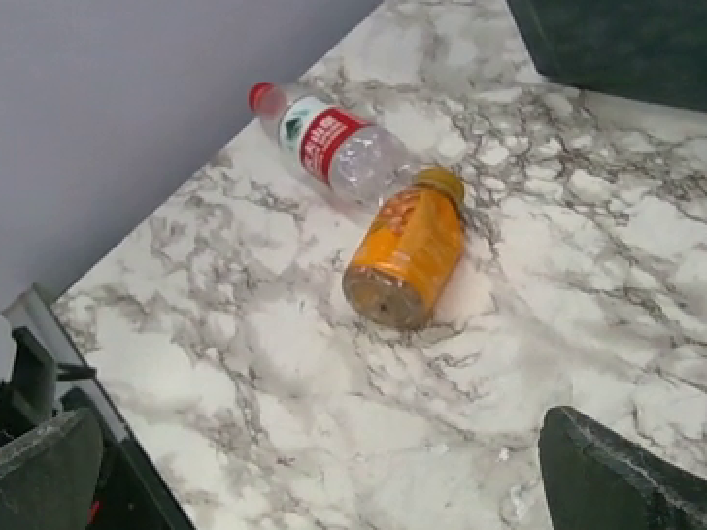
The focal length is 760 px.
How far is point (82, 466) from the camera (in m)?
0.141
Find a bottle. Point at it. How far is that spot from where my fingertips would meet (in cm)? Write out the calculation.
Where the fingertips would meet: at (315, 427), depth ≈ 14.9 cm
Bottle: at (346, 152), depth ≈ 59.5 cm
Forward = object depth − fingertip depth = 59.5 − 14.9 = 44.6 cm
Right of the fingertips ≈ 0.6 cm
Down from the fingertips ≈ -15.7 cm
Straight-line distance = √(forward² + right² + down²) = √(44.6² + 0.6² + (-15.7)²) = 47.3 cm
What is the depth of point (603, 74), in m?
0.567
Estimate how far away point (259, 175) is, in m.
0.738
